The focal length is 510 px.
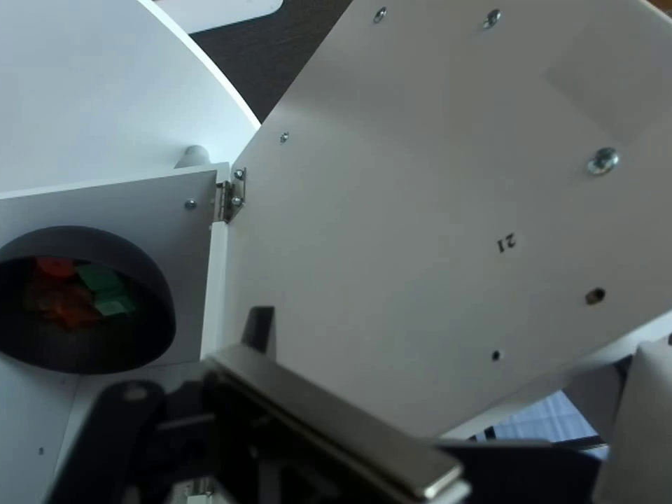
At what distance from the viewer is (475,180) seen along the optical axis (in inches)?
7.46

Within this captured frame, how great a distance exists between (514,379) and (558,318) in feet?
0.07

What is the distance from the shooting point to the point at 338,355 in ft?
0.71

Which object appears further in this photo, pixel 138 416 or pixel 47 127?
pixel 47 127

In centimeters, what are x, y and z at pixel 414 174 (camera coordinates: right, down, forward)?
(3.3, -3.3, 22.1)

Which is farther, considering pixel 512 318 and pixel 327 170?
pixel 327 170

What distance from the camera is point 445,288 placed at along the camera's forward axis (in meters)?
0.18

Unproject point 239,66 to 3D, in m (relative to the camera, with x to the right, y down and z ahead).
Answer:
(-0.235, -0.449, 1.235)

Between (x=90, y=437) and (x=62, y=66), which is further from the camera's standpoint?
(x=62, y=66)

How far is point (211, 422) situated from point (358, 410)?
0.109 feet

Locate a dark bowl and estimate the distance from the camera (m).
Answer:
(71,336), 0.488 m

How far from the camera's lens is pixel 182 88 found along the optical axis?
46.0 centimetres

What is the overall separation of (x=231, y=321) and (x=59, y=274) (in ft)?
0.82

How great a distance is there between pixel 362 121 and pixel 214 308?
148 millimetres

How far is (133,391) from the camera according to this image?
0.10 m

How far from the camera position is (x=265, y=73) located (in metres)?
1.25

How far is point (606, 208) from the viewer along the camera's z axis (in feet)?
0.47

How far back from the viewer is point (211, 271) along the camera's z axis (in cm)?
34.7
